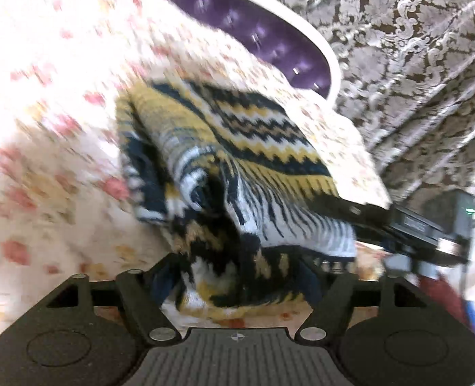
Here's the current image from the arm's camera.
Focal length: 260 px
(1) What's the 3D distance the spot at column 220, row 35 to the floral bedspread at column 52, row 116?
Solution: ~20.8 in
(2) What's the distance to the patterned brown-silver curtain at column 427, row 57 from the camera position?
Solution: ~25.7 in
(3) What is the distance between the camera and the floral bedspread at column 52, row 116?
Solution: ~5.6 in
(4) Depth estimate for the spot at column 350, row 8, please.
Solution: ~22.8 in
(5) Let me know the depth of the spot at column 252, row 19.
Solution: ~23.4 in
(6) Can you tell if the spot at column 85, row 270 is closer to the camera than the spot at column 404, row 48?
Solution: yes
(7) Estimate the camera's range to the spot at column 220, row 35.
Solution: ~21.4 in
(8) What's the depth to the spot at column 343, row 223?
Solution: ~7.5 in
